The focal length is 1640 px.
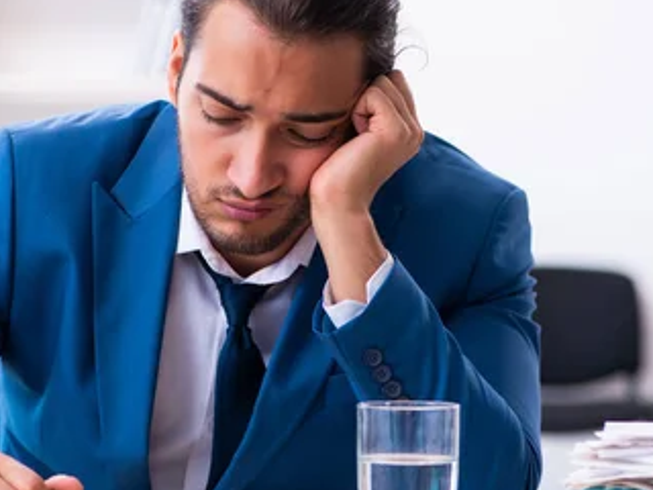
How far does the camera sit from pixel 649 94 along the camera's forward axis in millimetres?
4853

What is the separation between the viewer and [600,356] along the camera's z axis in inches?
184

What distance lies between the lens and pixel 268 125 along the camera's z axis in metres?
1.63

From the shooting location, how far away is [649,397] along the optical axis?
4763 mm

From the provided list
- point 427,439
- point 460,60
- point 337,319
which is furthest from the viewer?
point 460,60

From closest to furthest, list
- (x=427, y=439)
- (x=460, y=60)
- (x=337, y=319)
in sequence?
(x=427, y=439) < (x=337, y=319) < (x=460, y=60)

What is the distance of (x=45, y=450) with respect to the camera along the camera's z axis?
1774 millimetres

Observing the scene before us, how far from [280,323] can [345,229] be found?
197 mm

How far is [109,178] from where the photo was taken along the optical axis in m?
1.81

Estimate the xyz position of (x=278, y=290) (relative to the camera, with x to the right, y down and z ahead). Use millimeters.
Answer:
(-52, 50, 1771)

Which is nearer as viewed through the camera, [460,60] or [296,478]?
[296,478]

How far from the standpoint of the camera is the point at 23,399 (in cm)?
182

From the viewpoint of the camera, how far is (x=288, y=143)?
167cm

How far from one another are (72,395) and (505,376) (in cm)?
46

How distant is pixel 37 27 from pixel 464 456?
3.38m

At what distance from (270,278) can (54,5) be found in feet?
10.4

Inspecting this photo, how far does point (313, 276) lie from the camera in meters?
1.73

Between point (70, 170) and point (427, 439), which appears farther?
point (70, 170)

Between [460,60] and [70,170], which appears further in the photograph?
[460,60]

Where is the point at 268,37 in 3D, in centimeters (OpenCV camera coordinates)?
(-6, -21, 164)

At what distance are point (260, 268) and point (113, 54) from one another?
3.08 m

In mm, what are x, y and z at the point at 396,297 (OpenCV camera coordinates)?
(66, 49, 1526)
